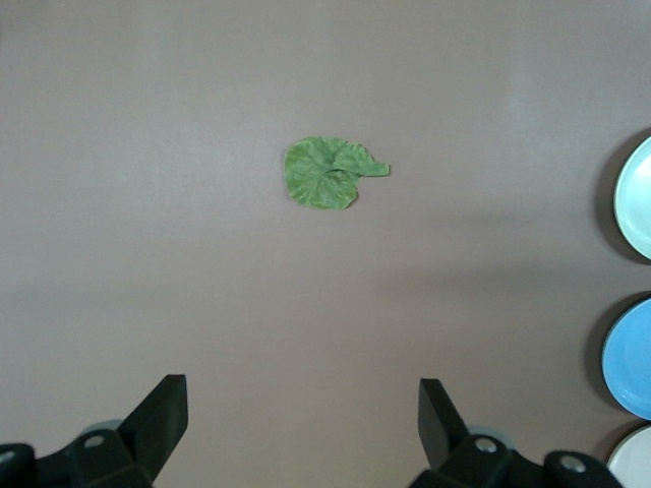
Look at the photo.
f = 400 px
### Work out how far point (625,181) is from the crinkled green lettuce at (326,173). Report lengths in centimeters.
41.5

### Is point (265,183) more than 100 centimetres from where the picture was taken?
no

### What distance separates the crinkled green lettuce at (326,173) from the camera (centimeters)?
56.9

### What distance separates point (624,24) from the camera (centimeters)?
51.9

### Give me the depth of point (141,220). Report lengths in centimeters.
59.7

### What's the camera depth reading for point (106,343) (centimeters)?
63.2

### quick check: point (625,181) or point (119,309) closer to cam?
point (625,181)

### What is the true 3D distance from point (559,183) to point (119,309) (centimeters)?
68.9

